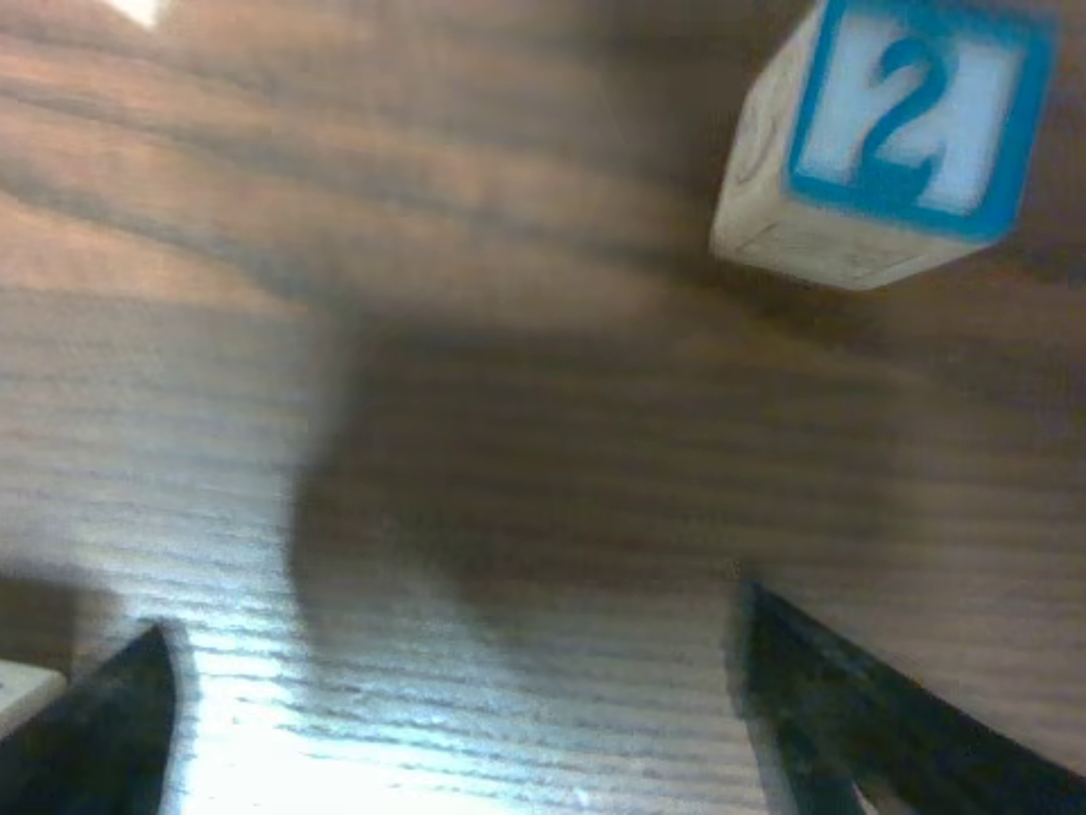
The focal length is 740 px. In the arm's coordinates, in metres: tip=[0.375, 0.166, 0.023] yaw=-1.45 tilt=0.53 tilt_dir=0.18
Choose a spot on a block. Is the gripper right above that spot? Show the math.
Block: pixel (897, 93)
Where the gripper would land: (451, 628)
Error right in the picture ≈ 0.059 m
Error up in the picture ≈ 0.075 m
Picture right, in the arm's axes = (cos(yaw), sin(yaw)) = (cos(-1.45), sin(-1.45)) = (0.121, -0.993)
Picture up, in the arm's axes = (-sin(yaw), cos(yaw)) = (0.993, 0.121)
Move = error right × picture right + error up × picture up = 0.059 × (0.121, -0.993) + 0.075 × (0.993, 0.121) = (0.082, -0.050) m
New position = tip + move = (0.375, 0.166) + (0.082, -0.050) = (0.457, 0.116) m
Distance to move = √(0.082² + (-0.050)²) = 0.096 m
Lined up (within 0.02 m)? 0.096 ≥ 0.02, so no
